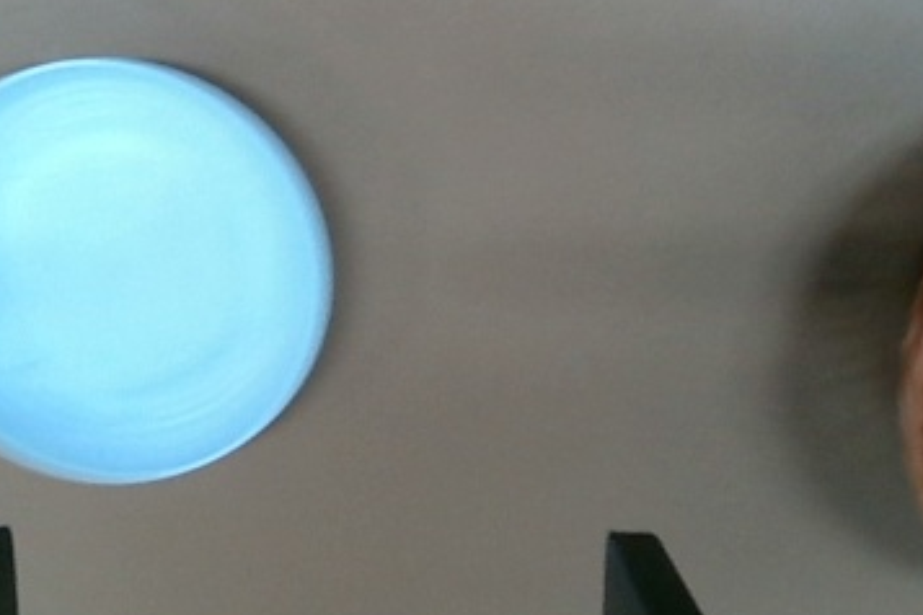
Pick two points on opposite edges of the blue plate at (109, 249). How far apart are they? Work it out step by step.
Physical size: about 19.9 cm
Opposite edges: (106, 60), (106, 481)
Size in pixels = 481 - 60 = 421 px
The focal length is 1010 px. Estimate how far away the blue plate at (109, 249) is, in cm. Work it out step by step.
Distance = focal length * physical size / size in pixels = 1010 * 19.9 / 421 = 47.7 cm
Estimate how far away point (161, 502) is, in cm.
50.4
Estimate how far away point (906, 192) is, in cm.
46.8
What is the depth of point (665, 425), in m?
0.494
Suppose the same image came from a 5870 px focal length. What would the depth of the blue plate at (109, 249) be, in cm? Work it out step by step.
Distance = focal length * physical size / size in pixels = 5870 * 19.9 / 421 = 277.5 cm
